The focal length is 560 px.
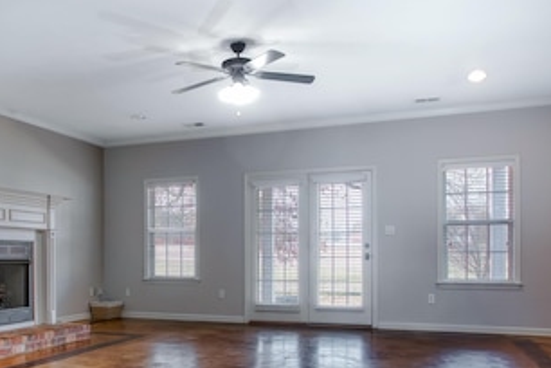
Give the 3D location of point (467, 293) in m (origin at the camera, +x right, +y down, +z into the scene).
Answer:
(2.28, 1.36, 7.30)

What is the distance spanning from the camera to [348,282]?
7630 millimetres

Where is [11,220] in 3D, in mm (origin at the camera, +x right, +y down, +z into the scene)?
(-2807, 376, 5578)

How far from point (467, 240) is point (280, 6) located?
4.36 m

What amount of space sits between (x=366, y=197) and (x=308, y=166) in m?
0.86

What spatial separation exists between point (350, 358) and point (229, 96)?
2665 millimetres

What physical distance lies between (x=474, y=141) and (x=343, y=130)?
1.57 meters

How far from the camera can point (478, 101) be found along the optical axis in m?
7.35

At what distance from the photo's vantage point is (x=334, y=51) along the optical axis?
210 inches

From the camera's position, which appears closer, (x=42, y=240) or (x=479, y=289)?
(x=42, y=240)

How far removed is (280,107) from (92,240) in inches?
136

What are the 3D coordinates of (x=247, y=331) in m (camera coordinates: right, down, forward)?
(-0.36, 1.86, 6.98)

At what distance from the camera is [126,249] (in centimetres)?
832

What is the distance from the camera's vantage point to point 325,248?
7.76 m

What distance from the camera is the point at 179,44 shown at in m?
4.86

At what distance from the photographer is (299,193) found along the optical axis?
7926 mm

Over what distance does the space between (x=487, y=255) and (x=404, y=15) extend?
3.78 m

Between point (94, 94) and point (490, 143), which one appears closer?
point (94, 94)

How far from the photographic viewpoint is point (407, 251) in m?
7.51

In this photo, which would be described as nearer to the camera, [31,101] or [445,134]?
[31,101]

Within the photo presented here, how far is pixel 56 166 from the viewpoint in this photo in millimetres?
7472
